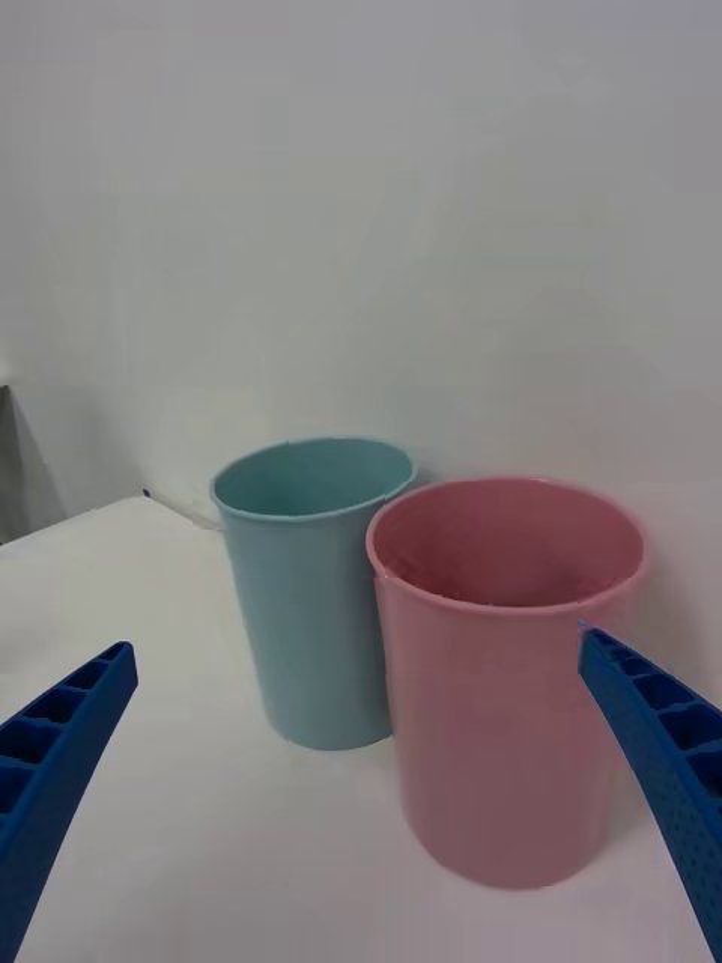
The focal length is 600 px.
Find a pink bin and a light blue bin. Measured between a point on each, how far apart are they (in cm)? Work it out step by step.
Pink bin: pixel (504, 679), depth ≈ 30.2 cm
Light blue bin: pixel (313, 587), depth ≈ 41.6 cm
Gap across the image ≈ 10.9 cm
Depth gap = 41.6 - 30.2 = 11.4 cm
Total distance = √(gap across the image² + depth gap²) = √(10.9² + 11.4²) = 15.8 cm
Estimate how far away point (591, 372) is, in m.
0.38
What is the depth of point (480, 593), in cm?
45.5
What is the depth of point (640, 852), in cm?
38.7
